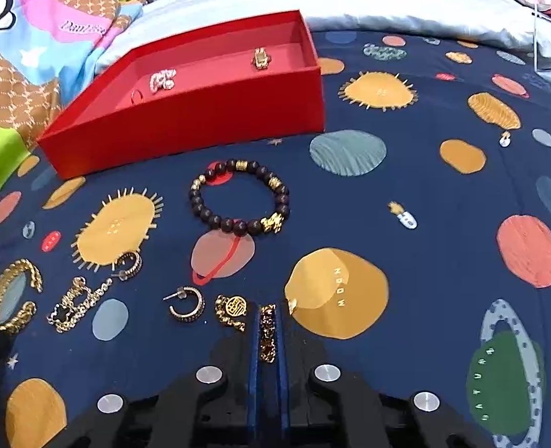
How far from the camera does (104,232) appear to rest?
19.4 cm

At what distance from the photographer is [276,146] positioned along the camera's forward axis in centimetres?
21.7

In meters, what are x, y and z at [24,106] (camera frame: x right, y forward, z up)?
(-0.384, 0.352, 0.186)

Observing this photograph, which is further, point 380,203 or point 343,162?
point 343,162

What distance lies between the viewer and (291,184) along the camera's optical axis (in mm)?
193

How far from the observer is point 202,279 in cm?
15.8

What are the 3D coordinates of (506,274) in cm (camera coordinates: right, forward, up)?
(11.6, 12.8, -2.4)

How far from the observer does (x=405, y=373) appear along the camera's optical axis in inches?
4.36

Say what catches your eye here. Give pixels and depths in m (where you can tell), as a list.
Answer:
- gold hoop earring (187, 305)
- red tray (195, 130): 0.218 m
- round charm (234, 307): 0.145 m
- tangled gold chain (77, 305)
- navy planet-print sheet (421, 176): 0.180 m
- dark beaded bracelet (239, 202)

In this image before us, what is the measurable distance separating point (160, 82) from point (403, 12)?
0.347 meters

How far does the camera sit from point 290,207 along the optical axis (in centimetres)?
18.1

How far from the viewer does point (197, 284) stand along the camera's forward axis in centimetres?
15.7

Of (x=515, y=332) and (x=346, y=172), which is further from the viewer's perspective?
(x=346, y=172)

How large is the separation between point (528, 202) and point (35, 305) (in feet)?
1.064

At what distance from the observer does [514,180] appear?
0.167 metres

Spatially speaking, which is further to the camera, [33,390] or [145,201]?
[145,201]

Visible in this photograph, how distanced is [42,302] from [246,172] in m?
0.164

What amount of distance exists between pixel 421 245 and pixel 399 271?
2.1 cm
